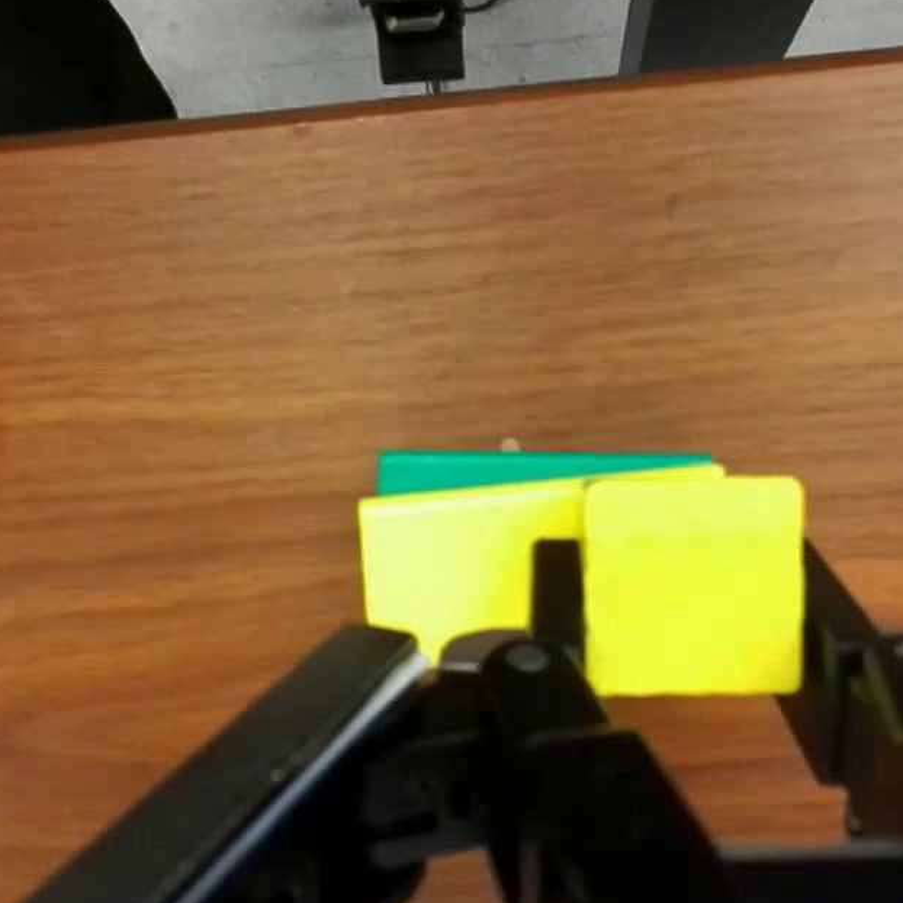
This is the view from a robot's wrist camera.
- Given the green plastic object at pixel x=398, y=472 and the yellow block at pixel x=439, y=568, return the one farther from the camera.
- the green plastic object
